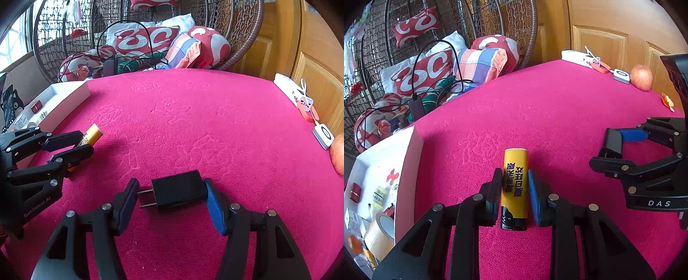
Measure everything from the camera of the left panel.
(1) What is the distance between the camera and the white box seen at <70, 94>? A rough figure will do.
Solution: 0.20 meters.
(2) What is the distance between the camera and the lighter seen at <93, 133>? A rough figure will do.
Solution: 0.14 meters.
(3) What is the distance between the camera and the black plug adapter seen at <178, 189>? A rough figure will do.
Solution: 0.10 meters.
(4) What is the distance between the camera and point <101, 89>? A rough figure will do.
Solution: 0.28 meters.
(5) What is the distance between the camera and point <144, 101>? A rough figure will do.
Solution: 0.22 meters.
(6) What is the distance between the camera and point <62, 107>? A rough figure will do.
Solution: 0.20 meters.
